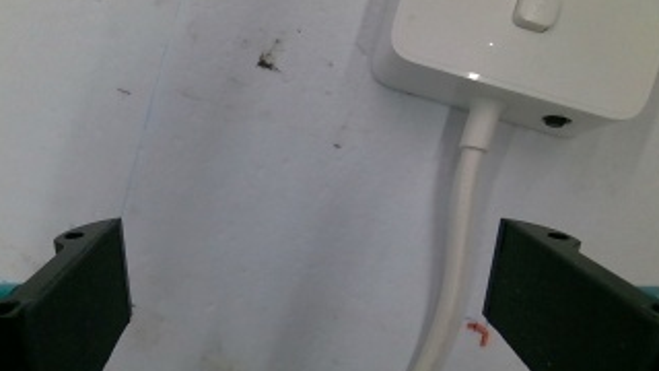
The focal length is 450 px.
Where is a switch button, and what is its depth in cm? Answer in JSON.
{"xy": [540, 9], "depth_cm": 14.2}
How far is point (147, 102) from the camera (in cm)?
18.0
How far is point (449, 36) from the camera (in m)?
0.14
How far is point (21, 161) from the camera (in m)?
0.18
